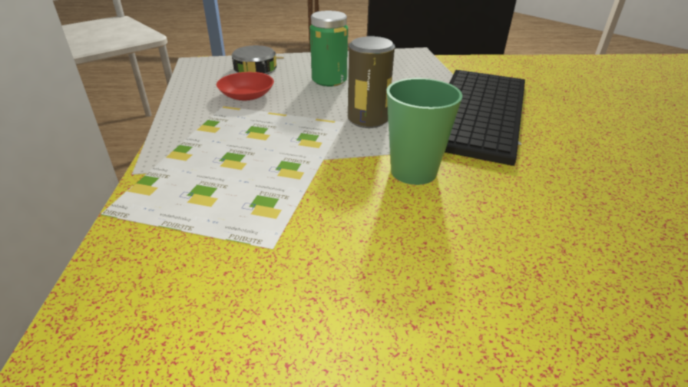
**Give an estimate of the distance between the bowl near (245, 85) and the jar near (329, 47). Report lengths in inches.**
6.5 inches.

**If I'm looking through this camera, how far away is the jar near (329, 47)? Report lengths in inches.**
29.4 inches.

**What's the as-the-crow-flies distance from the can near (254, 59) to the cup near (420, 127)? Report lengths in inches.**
17.5 inches.

